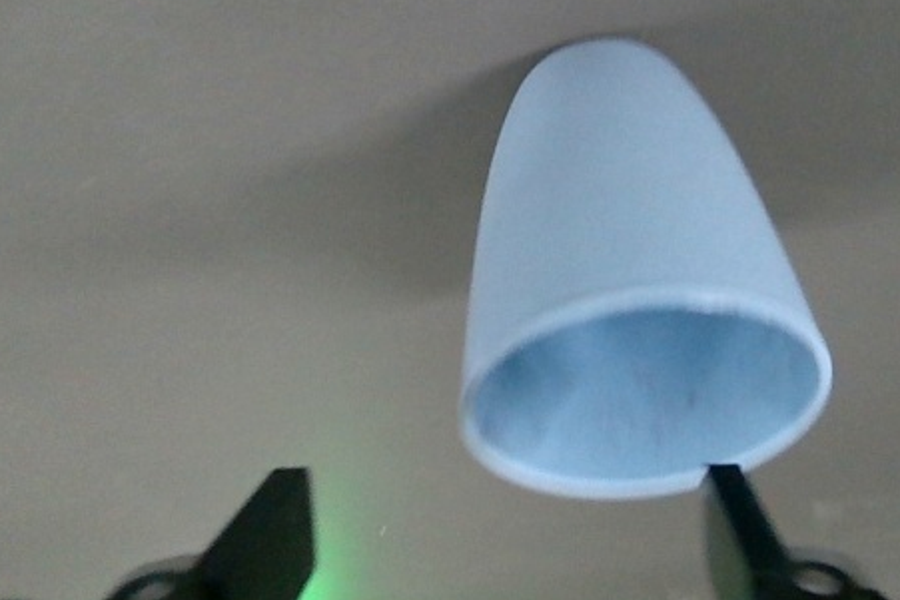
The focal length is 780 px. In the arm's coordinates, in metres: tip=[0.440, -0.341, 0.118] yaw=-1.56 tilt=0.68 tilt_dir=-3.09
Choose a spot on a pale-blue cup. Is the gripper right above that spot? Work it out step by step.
Pale-blue cup: at (623, 246)
Going straight down, the gripper lands at: (510, 440)
Gap right in the picture ~ 0.026 m
Gap up in the picture ~ 0.050 m
Picture right, in the arm's axes = (cos(yaw), sin(yaw)) = (cos(-1.56), sin(-1.56)) = (0.011, -1.000)
Picture up, in the arm's axes = (-sin(yaw), cos(yaw)) = (1.000, 0.011)
Move = gap right * picture right + gap up * picture up = 0.026 * (0.011, -1.000) + 0.050 * (1.000, 0.011) = (0.050, -0.025) m
New position = tip + move = (0.440, -0.341) + (0.050, -0.025) = (0.490, -0.366) m
Distance to move = sqrt(0.050**2 + (-0.025)**2) = 0.056 m
Lined up (within 0.02 m)? 0.056 >= 0.02, so no
